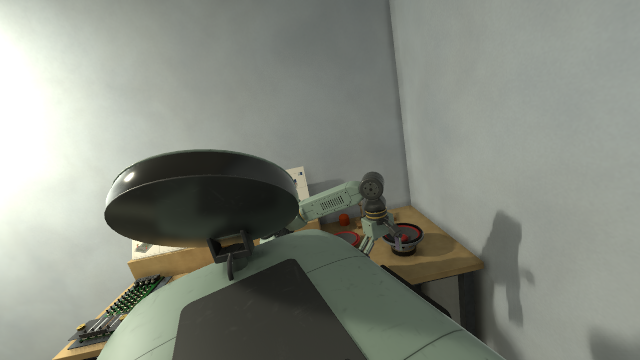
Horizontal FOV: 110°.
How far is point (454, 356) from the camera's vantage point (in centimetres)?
19.4

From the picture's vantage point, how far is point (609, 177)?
436 mm

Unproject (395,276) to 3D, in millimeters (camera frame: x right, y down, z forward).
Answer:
(107, 137, 323)

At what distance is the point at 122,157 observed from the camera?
124.3cm

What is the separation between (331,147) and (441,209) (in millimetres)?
647

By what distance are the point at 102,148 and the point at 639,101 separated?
6.224 ft

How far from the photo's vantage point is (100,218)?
1318 mm

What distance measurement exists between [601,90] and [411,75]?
749 mm

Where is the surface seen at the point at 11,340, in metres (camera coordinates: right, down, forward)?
(-1.999, 1.040, 1.476)

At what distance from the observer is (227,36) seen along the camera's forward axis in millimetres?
1135

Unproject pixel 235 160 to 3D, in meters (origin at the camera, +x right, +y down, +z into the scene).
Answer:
(-0.096, -0.022, 0.259)

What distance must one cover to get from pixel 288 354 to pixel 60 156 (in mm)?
1715

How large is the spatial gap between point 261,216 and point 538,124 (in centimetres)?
67.3

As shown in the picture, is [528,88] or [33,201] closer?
[528,88]

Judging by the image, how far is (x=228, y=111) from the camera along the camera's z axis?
1222 mm

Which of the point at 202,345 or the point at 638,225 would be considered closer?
the point at 202,345

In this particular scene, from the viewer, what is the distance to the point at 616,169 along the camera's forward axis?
423 mm

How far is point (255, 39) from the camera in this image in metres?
1.15

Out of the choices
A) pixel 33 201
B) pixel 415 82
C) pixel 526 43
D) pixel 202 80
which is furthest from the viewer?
pixel 33 201

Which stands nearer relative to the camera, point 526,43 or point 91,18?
point 526,43

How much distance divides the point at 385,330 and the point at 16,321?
2452mm

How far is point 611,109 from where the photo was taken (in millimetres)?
412

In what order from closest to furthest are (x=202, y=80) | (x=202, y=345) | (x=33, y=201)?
(x=202, y=345) → (x=202, y=80) → (x=33, y=201)
